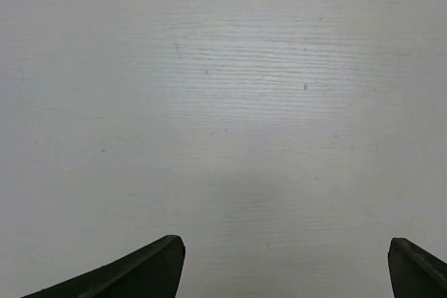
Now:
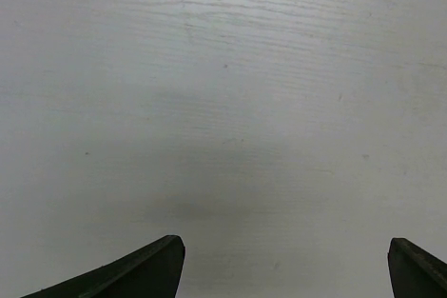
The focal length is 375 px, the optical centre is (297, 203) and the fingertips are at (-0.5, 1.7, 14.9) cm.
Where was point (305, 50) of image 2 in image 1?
[270, 53]
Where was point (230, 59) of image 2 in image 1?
[209, 66]
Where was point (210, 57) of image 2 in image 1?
[194, 66]
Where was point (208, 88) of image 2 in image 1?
[194, 90]
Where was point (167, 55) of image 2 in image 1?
[160, 69]
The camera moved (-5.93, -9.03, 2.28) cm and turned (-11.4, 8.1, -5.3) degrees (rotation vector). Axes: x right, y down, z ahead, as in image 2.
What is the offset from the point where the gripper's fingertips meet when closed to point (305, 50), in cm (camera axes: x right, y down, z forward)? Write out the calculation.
In image 1: (270, 53)
Lens distortion: small
With the camera's turn undone = (270, 53) rotated by (11.4, -8.1, 5.3) degrees = (229, -51)
Parallax in y = -51 - 50 = -101 px
Pixels from centre = -51 - 203 = -254 px
Depth = (focal length · move down - pixels from centre · move ahead) / parallax = (375 · (-9.03) - (-254) · 2.28) / (-101) = (-3386.25 - (-579.12)) / (-101) = -2807.13 / (-101) = 27.8 cm
Right of the camera = (x - centre x) · depth / focal length = (305 - 297) · 27.8 / 375 = 0.6 cm
Down from the camera = (y - centre y) · depth / focal length = (50 - 203) · 27.8 / 375 = -11.3 cm
Offset = (right, down, depth) - fingertips = (0.6, -11.3, 27.8) - (-0.5, 1.7, 14.9) = (1.1, -13.0, 12.9) cm
Between the fingers? no
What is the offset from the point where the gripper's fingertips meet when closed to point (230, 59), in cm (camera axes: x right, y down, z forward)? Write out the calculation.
In image 1: (209, 66)
Lens distortion: small
With the camera's turn undone = (209, 66) rotated by (11.4, -8.1, 5.3) degrees = (157, -47)
Parallax in y = -47 - 59 = -106 px
Pixels from centre = -47 - 203 = -250 px
Depth = (focal length · move down - pixels from centre · move ahead) / parallax = (375 · (-9.03) - (-250) · 2.28) / (-106) = (-3386.25 - (-570)) / (-106) = -2816.25 / (-106) = 26.6 cm
Right of the camera = (x - centre x) · depth / focal length = (230 - 297) · 26.6 / 375 = -4.8 cm
Down from the camera = (y - centre y) · depth / focal length = (59 - 203) · 26.6 / 375 = -10.2 cm
Offset = (right, down, depth) - fingertips = (-4.8, -10.2, 26.6) - (-0.5, 1.7, 14.9) = (-4.3, -11.9, 11.7) cm
Between the fingers? no
